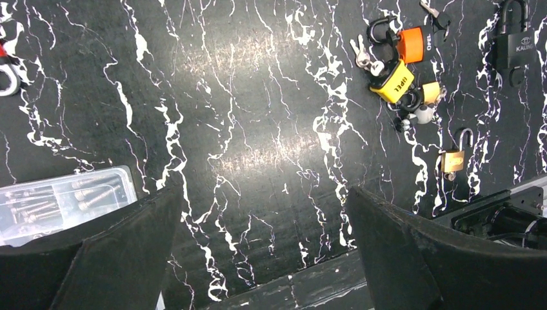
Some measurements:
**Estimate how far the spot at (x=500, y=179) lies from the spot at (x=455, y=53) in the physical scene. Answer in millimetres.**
247 millimetres

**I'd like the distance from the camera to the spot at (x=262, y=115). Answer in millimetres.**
353 millimetres

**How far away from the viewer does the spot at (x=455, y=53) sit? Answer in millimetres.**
405 millimetres

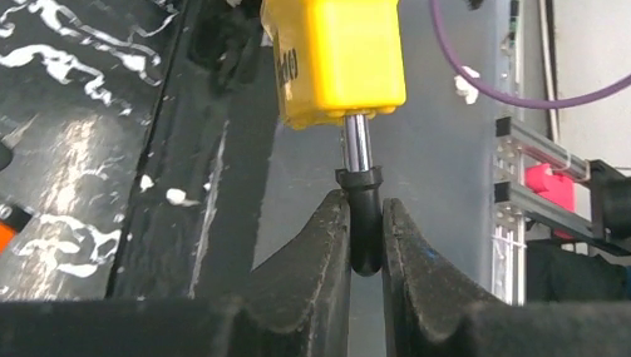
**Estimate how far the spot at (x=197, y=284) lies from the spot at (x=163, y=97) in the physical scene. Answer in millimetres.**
169 millimetres

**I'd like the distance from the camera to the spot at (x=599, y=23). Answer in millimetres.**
2423 millimetres

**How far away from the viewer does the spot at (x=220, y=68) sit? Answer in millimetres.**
533 millimetres

